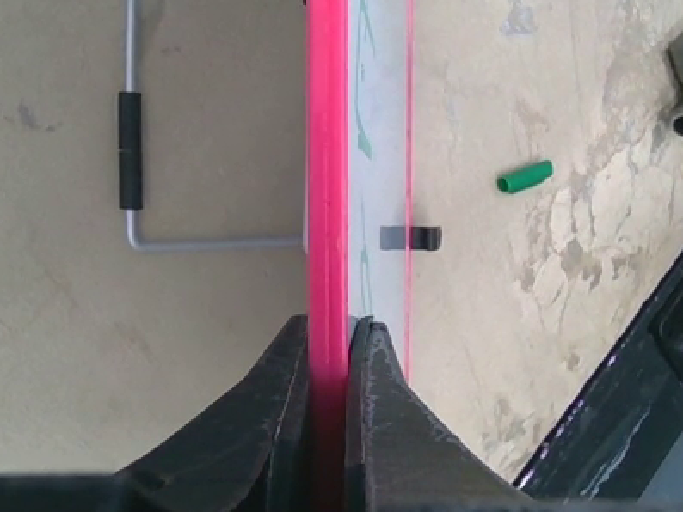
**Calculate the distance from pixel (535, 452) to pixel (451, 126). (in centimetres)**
24.0

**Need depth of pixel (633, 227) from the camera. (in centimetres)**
54.9

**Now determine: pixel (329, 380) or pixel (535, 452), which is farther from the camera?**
pixel (535, 452)

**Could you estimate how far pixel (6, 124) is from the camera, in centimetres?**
31.1

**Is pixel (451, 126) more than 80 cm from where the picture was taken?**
No

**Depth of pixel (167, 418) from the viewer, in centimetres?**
36.6

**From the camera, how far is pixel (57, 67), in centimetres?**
31.9

